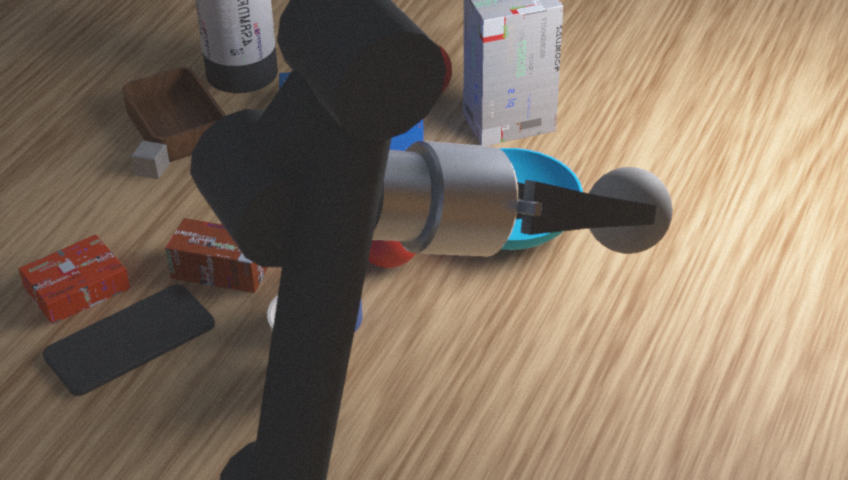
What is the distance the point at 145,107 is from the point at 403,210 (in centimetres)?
78.8

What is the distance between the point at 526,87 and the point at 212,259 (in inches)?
16.11

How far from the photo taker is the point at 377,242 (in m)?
1.393

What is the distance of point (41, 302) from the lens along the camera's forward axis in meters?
1.374

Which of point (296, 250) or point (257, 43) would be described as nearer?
point (296, 250)

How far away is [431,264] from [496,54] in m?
0.248

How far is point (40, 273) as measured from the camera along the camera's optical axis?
1.392 metres

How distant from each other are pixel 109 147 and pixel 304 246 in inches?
29.97

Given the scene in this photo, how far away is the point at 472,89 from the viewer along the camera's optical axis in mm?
1571

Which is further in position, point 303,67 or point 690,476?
point 690,476

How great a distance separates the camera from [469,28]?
5.020 ft

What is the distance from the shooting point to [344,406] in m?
1.289

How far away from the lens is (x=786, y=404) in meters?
1.282

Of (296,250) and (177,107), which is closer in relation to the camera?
(296,250)

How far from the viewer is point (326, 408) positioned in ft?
3.212

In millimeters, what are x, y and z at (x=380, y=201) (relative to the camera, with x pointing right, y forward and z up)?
(-29, 932, 26)

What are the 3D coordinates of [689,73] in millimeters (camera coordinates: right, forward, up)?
(323, 1688, 202)
